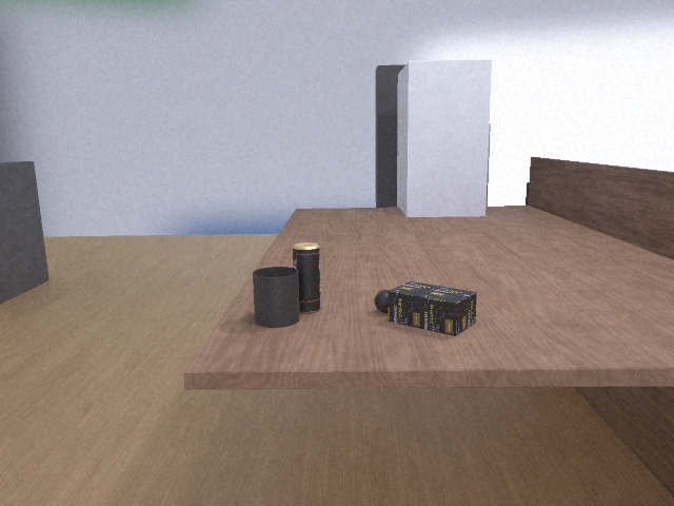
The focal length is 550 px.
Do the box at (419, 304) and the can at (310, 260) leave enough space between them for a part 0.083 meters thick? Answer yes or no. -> yes
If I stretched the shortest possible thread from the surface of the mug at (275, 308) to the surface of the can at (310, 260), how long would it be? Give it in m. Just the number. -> 0.011
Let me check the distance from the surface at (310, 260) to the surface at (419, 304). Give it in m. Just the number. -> 0.227
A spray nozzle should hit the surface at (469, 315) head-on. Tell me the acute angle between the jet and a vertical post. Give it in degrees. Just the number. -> 90
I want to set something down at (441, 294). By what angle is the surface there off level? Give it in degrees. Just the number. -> 1
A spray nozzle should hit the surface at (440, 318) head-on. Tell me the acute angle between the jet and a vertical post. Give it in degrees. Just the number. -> 90
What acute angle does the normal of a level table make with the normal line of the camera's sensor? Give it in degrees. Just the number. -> 78
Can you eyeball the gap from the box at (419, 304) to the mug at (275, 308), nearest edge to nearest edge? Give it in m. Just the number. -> 0.167
